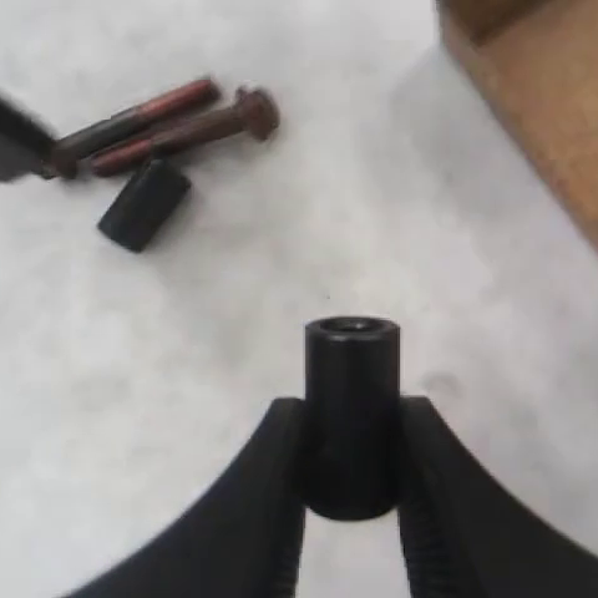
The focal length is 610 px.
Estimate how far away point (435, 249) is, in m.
0.21
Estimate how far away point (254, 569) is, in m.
0.06
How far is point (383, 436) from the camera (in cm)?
10.9
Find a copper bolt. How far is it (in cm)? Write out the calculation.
Location: (254, 115)
Edges: (125, 143), (277, 109)
Size in pixels = √((277 - 125)² + (143 - 109)²) = 156 px
Real size ≈ 5.8 cm
Depth = focal length · real size / size in pixels = 610 · 5.8 / 156 = 22.7 cm
